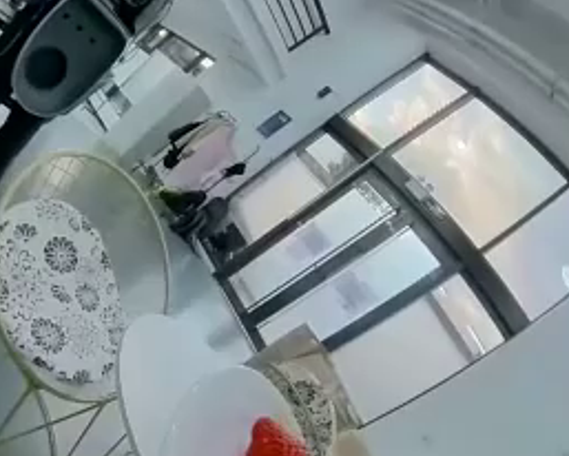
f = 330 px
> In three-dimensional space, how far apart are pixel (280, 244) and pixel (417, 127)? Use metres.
2.41 metres
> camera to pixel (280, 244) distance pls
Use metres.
4.55 metres
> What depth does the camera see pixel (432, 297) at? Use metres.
3.86 metres
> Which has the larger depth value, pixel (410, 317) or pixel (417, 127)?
Pixel (417, 127)
